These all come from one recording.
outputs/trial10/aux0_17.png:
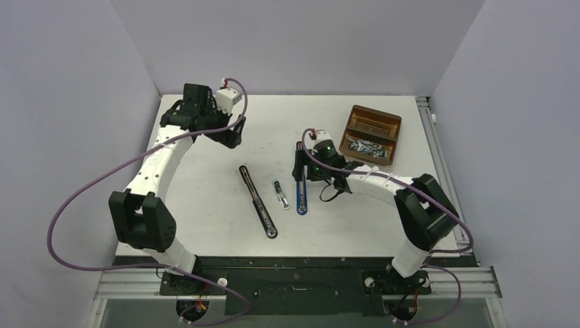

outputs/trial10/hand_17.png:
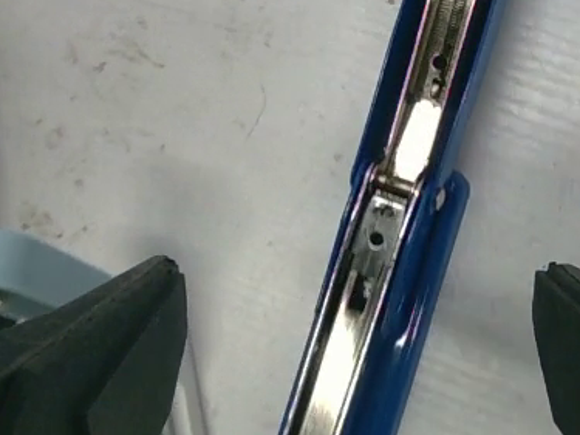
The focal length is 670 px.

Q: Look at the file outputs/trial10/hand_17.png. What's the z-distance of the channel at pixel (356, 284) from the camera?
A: 18.4 cm
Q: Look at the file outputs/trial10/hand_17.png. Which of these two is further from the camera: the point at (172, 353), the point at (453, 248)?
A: the point at (453, 248)
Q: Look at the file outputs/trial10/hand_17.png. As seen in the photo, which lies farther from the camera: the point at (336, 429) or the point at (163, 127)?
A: the point at (163, 127)
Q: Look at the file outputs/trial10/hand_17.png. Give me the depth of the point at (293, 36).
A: 21.4 cm
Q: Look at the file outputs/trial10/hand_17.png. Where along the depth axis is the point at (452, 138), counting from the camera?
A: 17.7 cm
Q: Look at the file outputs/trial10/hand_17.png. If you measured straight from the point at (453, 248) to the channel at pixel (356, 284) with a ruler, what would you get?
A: 3.5 cm
